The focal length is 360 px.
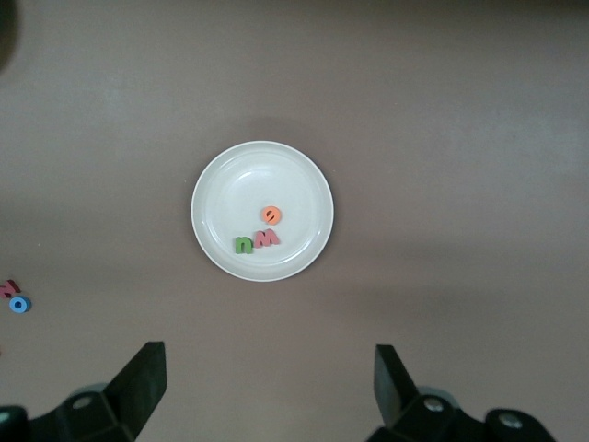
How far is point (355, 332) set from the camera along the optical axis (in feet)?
1.81

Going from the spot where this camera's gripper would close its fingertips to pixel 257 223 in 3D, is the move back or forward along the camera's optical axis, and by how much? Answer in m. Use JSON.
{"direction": "forward", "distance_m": 0.354}

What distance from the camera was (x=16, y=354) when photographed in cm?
55.1

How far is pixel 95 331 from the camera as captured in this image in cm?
54.7

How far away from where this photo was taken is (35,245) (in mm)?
524

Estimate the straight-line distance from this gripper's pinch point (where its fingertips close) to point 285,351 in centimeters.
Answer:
41.8

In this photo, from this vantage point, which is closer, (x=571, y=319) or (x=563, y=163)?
(x=563, y=163)

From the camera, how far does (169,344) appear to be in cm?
55.3

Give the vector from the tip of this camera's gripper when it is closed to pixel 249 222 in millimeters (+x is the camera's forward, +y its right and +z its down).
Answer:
(354, -57, -60)

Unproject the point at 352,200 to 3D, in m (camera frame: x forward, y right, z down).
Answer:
(0.521, 0.082, -0.032)

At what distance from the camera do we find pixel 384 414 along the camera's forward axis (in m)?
0.13

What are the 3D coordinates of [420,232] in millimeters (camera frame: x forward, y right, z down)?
(531, 184, 15)

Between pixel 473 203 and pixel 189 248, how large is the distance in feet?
1.40

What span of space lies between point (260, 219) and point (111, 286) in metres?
0.25

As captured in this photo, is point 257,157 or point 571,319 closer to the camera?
point 257,157

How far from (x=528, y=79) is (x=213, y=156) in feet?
1.51

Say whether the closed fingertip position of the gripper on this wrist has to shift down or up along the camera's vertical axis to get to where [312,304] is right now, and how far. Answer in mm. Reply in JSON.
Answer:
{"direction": "down", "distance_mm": 65}

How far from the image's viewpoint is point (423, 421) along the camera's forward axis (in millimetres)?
97

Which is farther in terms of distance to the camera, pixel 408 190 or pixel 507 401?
pixel 507 401

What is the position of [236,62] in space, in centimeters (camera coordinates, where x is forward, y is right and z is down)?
(48.8, -8.4, -22.1)

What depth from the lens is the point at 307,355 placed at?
55.8 cm

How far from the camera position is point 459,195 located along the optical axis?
52.3 centimetres

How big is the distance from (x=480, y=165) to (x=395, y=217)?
145 millimetres

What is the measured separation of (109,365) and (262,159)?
404 millimetres

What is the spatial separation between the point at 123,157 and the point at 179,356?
313mm
